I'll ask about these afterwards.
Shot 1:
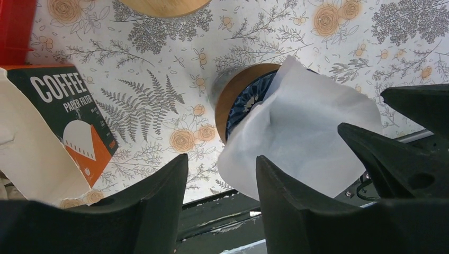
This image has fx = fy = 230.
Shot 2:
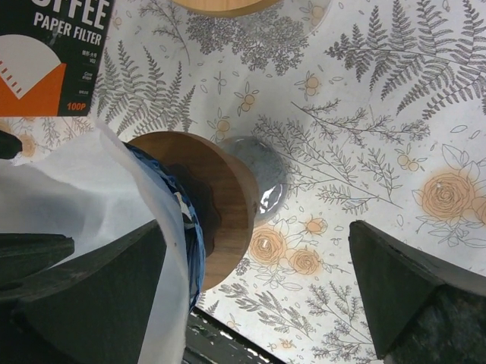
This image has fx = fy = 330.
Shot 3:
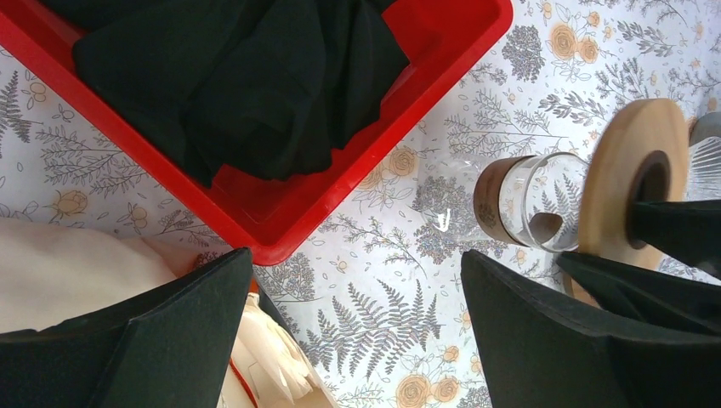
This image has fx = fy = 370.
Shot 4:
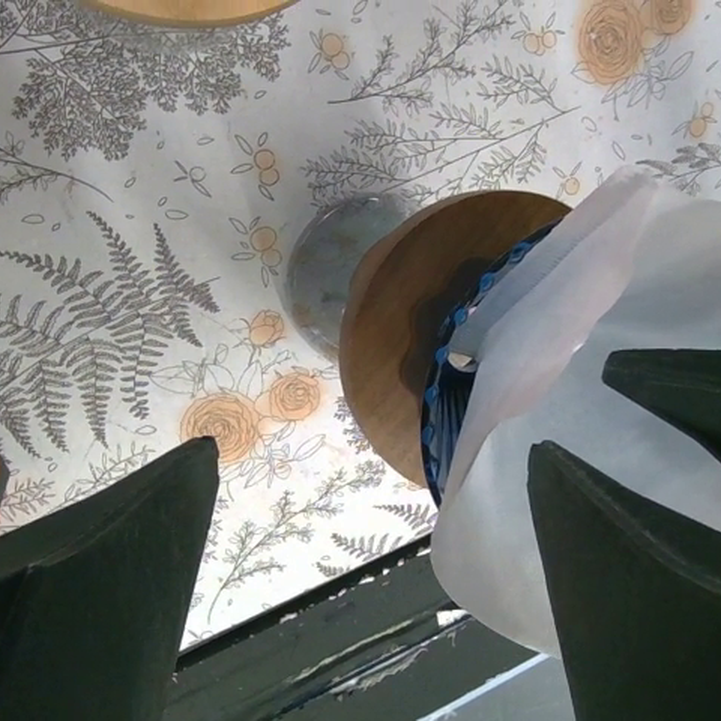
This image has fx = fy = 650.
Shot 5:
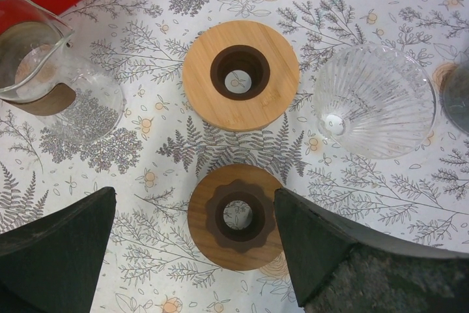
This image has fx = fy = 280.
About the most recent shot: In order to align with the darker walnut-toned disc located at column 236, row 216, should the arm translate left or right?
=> right
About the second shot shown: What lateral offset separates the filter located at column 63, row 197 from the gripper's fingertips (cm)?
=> left: 8.3 cm
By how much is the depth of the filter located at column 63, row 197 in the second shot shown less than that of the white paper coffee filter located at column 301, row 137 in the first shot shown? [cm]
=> 3.0 cm
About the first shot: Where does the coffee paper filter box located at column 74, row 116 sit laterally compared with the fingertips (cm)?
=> left: 17.2 cm
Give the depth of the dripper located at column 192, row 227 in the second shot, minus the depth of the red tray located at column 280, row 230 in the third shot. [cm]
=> -12.6 cm
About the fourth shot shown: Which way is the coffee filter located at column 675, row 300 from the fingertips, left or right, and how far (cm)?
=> right: 6.4 cm
